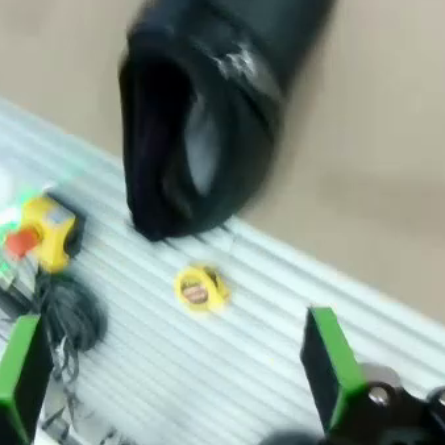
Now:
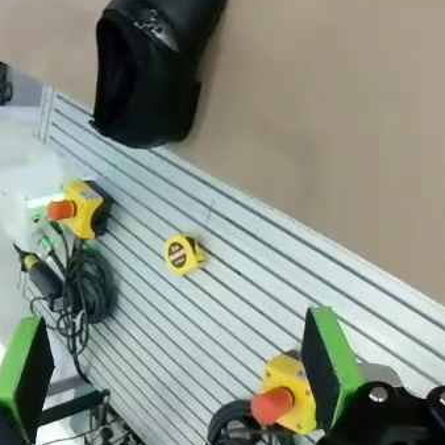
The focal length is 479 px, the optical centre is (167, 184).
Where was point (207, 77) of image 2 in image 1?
[291, 113]
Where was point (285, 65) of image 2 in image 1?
[437, 116]
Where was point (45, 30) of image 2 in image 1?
out of view
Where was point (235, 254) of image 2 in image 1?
[273, 288]
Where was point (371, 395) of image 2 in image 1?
on the gripper
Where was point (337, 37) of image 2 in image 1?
out of view
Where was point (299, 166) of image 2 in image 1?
out of view
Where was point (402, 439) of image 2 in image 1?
on the gripper
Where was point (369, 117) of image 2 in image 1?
out of view
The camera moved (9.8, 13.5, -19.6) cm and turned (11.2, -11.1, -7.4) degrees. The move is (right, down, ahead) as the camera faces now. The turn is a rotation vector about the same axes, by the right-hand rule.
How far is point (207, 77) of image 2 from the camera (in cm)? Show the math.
In image 1: (291, 113)
Lens distortion: small
Without the rotation = (291, 113) rotated by (-11.2, 11.1, 7.4) degrees = (398, 229)
Shift in x = 398 - 207 = 191 px
Pixels from centre = 398 - 167 = 231 px
Depth = (focal length * move right - pixels from centre * move ahead) / shift = (479 * 9.8 - 231 * (-19.6)) / 191 = (4694.2 - (-4527.6)) / 191 = 9221.8 / 191 = 48.3 cm
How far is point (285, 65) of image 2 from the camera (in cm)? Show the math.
In image 1: (437, 116)
Lens distortion: too large to triangulate
Depth by eye: about 40.8 cm
